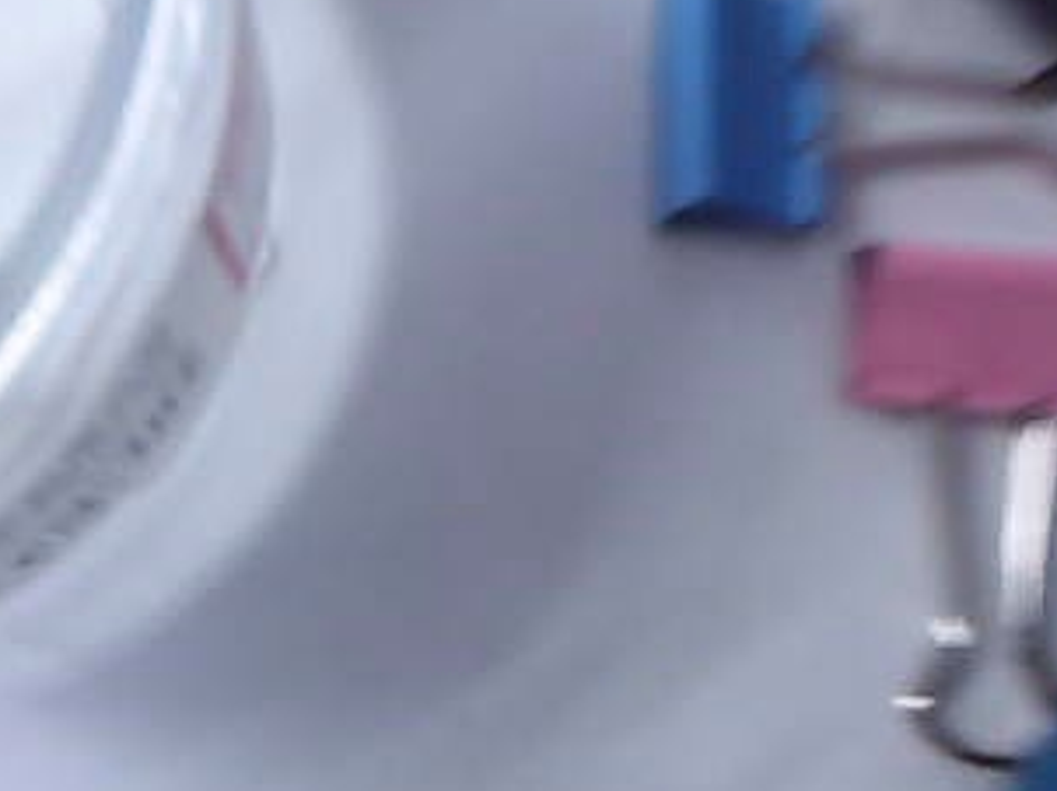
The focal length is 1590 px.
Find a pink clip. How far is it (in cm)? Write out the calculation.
Position in the image: (1002, 334)
Edge pixels: (995, 413), (1006, 253)
Span in the image = sqrt((1006 - 995)**2 + (413 - 253)**2) = 160 px
Real span ~ 1.6 cm
Distance = focal length * real span / span in the image = 1590 * 1.6 / 160 = 15.9 cm
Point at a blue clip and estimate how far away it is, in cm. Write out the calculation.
Position in the image: (747, 96)
Edge pixels: (656, 92), (831, 92)
Span in the image = 831 - 656 = 175 px
Real span ~ 1.8 cm
Distance = focal length * real span / span in the image = 1590 * 1.8 / 175 = 16.4 cm
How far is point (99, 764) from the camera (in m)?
0.148
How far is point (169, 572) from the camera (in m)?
0.152
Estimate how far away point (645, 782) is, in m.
0.149
